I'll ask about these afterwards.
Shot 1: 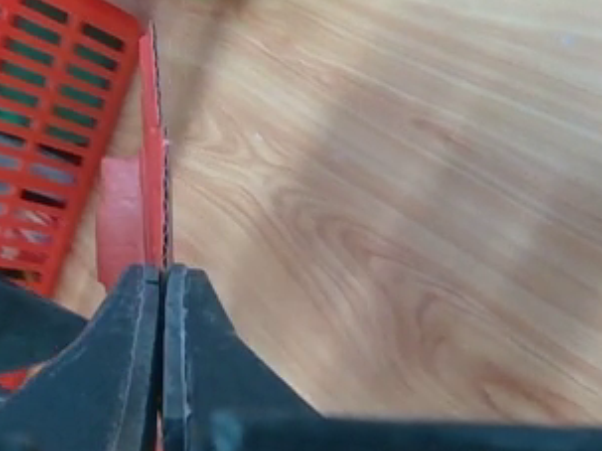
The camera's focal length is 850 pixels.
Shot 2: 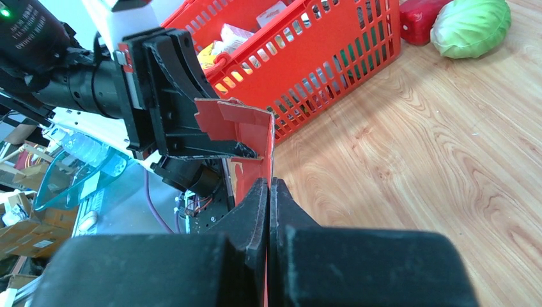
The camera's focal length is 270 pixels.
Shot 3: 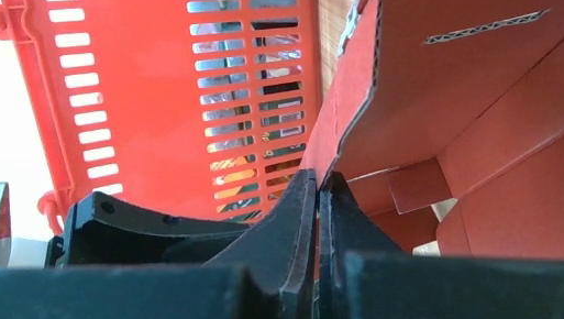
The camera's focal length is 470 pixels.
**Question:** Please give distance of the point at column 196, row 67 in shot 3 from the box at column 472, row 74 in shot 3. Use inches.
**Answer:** Around 11.8 in.

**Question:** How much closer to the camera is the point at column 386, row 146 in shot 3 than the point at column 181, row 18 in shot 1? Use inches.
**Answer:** 15.8 in.

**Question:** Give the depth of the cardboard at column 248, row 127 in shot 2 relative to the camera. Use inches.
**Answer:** Around 7.1 in.

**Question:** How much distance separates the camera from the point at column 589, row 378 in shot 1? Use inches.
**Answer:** Around 13.8 in.

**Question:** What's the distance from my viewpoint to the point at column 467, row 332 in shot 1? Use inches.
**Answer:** Around 15.2 in.

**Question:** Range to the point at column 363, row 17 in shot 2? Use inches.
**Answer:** Around 16.7 in.

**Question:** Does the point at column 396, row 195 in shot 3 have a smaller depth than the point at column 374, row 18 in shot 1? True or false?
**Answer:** True.

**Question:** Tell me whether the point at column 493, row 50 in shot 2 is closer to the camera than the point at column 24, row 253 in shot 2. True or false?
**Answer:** True.

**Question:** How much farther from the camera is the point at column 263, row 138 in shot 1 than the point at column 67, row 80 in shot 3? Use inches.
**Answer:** 4.9 in.

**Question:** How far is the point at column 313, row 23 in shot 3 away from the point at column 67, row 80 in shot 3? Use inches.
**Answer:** Around 8.1 in.

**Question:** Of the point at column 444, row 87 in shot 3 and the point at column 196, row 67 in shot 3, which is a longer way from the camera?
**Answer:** The point at column 196, row 67 in shot 3.

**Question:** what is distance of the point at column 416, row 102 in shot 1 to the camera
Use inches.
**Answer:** Around 16.8 in.

